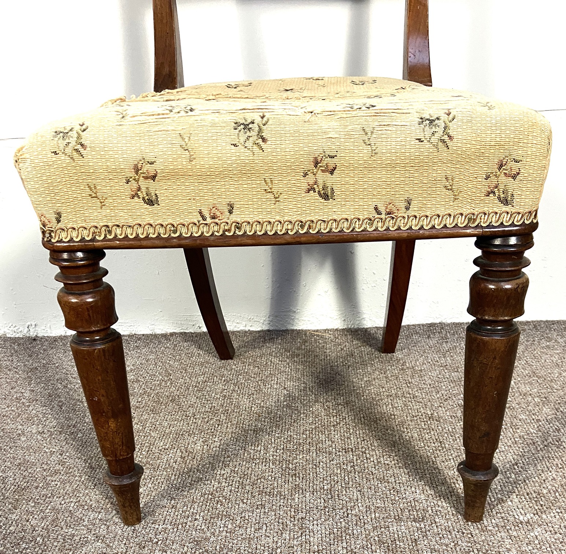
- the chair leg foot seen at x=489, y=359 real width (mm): 51
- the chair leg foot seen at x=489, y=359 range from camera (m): 0.91
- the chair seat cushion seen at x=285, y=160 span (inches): 20
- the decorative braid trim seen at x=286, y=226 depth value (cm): 88
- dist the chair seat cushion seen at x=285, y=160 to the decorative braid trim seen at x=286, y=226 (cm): 7
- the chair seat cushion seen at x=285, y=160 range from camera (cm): 85
